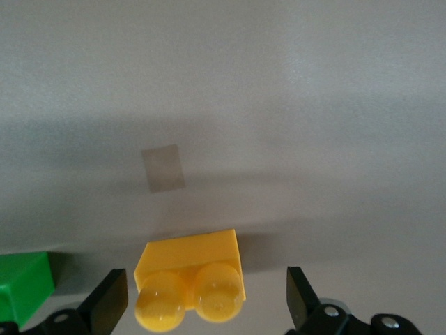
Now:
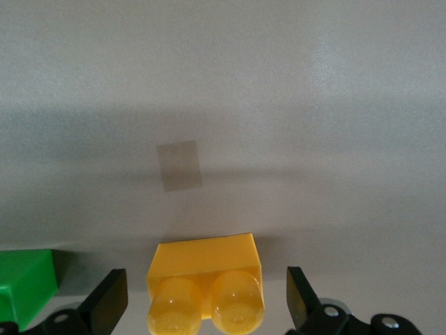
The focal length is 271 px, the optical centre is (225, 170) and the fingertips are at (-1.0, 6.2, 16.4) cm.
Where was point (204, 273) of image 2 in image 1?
[188, 267]
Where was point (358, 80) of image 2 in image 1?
[325, 82]
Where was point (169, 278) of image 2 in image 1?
[155, 272]
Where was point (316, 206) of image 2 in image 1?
[293, 201]
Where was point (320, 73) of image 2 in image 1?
[288, 77]
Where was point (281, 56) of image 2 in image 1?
[251, 63]
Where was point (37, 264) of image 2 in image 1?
[34, 265]
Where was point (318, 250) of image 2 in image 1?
[299, 242]
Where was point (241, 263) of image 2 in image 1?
[222, 256]
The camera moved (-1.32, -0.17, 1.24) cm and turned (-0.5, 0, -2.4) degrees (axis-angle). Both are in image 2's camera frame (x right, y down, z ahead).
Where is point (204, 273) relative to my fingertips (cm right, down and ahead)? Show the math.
In image 1: (188, 267)
Lens distortion: small
Without the rotation = (188, 267) rotated by (0.5, 0, 2.4) degrees = (184, 263)
Parallax in x = 184 - 204 = -20 px
Pixels from centre = 184 - 225 = -41 px
Depth = (focal length × move right - pixels from centre × move ahead) / parallax = (271 × (-1.32) - (-41) × 1.24) / (-20) = (-357.72 - (-50.84)) / (-20) = -306.88 / (-20) = 15.3 cm
Right of the camera = (x - centre x) × depth / focal length = (204 - 225) × 15.3 / 271 = -1.2 cm
Down from the camera = (y - centre y) × depth / focal length = (273 - 170) × 15.3 / 271 = 5.8 cm
From the fingertips = (right, down, depth) - fingertips = (-1.2, 5.8, 15.3) - (-1.0, 6.2, 16.4) = (-0.2, -0.4, -1.1) cm
Would closing now pinch that exact spot? yes
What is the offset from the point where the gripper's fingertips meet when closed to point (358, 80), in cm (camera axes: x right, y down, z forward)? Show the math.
In image 1: (325, 82)
Lens distortion: small
Without the rotation = (325, 82) rotated by (0.5, 0, 2.4) degrees = (329, 84)
Parallax in x = 329 - 358 = -29 px
Pixels from centre = 329 - 225 = 104 px
Depth = (focal length × move right - pixels from centre × move ahead) / parallax = (271 × (-1.32) - 104 × 1.24) / (-29) = (-357.72 - 128.96) / (-29) = -486.68 / (-29) = 16.8 cm
Right of the camera ≈ 8.4 cm
Down from the camera ≈ -5.6 cm
From the fingertips = (right, down, depth) - fingertips = (8.4, -5.6, 16.8) - (-1.0, 6.2, 16.4) = (9.4, -11.8, 0.4) cm
Would closing now pinch that exact spot? no
